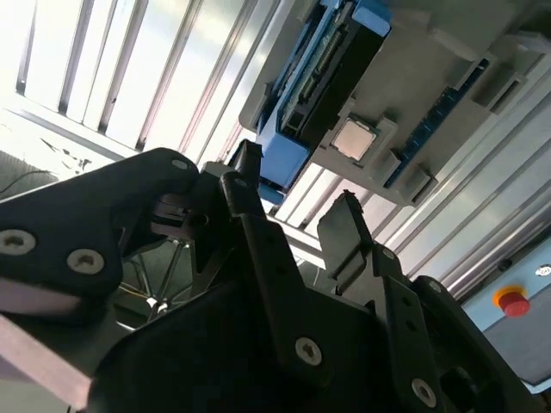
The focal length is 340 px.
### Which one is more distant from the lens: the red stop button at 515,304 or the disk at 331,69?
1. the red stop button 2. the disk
1.

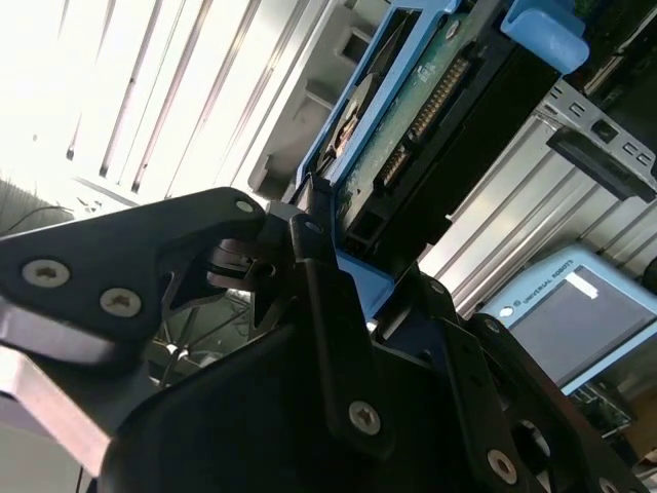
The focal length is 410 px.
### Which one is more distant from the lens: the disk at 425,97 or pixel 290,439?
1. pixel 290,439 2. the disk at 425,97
2.

